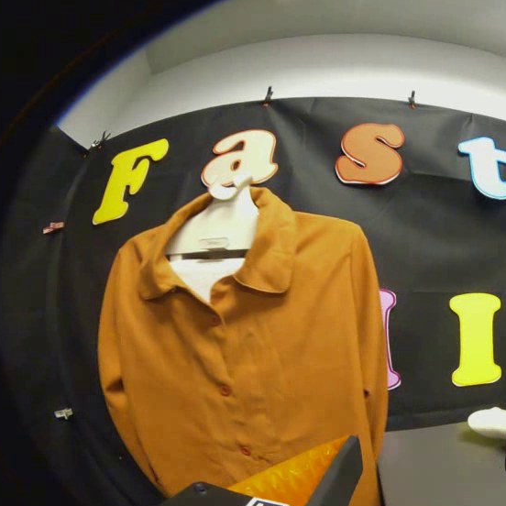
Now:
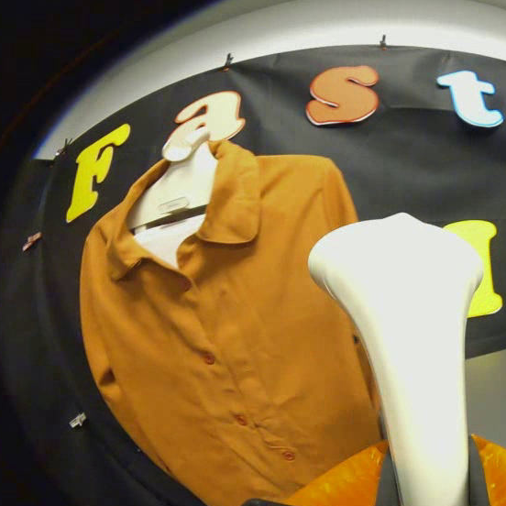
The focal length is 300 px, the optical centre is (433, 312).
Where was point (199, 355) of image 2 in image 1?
[216, 385]
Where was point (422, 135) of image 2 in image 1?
[440, 205]
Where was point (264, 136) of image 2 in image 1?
[294, 185]
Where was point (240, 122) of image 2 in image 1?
[274, 167]
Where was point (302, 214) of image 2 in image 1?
[331, 275]
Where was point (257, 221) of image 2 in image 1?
[290, 275]
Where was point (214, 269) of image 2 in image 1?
[245, 311]
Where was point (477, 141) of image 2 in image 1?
[490, 213]
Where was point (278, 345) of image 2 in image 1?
[293, 389]
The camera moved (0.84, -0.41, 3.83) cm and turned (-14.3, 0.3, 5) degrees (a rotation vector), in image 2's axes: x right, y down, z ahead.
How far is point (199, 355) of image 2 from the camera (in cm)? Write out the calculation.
Same point in image 1: (216, 385)
Lens distortion: too large to triangulate
Estimated depth: about 25.8 cm
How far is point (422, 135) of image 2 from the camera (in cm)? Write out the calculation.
Same point in image 1: (440, 205)
Lens distortion: too large to triangulate
Estimated depth: about 69.8 cm
